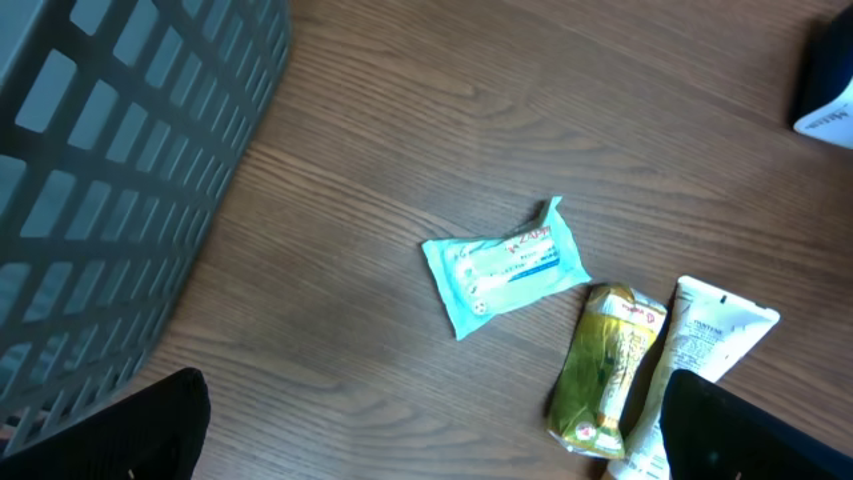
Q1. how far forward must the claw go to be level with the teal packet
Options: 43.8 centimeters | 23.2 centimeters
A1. 23.2 centimeters

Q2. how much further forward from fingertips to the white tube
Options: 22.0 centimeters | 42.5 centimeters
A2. 22.0 centimeters

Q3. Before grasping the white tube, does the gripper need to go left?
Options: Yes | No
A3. No

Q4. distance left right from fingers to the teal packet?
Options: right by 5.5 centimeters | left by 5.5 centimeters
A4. right by 5.5 centimeters

